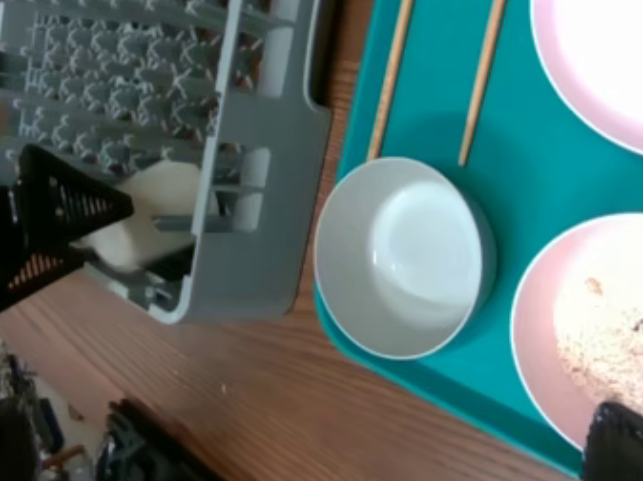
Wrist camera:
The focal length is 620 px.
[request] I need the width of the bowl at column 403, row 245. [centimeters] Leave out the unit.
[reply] 11.7
